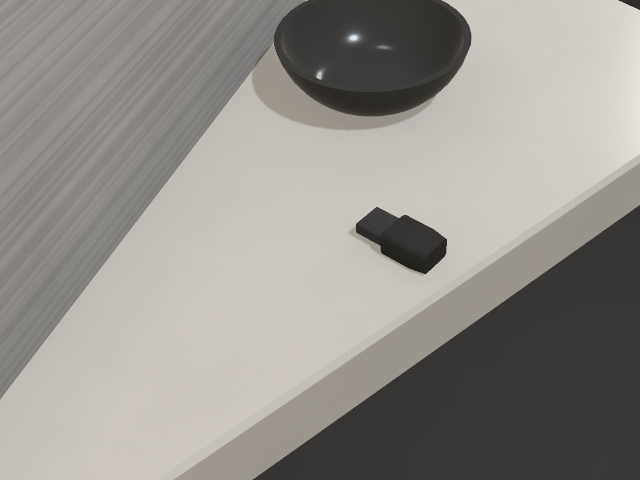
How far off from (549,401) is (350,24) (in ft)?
3.323

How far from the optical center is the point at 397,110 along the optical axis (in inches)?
15.51

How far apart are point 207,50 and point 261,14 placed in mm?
52

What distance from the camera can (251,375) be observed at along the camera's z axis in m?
0.314

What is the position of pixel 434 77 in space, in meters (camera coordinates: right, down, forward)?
(0.044, -0.063, 0.383)

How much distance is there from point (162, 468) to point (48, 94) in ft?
0.381

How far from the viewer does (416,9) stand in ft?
1.418

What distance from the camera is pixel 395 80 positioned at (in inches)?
16.65

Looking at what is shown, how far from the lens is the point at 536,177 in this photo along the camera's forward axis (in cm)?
37.9

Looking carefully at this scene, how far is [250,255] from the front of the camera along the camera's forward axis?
0.354 meters

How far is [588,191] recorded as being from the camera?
373 millimetres

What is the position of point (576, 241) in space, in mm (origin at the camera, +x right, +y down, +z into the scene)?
(99, 1, 385)

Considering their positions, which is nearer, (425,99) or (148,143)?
(148,143)

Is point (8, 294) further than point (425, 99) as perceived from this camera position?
No

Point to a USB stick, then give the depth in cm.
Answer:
[404, 239], 34.2 cm

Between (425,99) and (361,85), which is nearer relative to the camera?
(425,99)

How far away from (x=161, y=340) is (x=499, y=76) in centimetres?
19.5

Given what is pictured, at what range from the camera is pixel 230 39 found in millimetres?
412
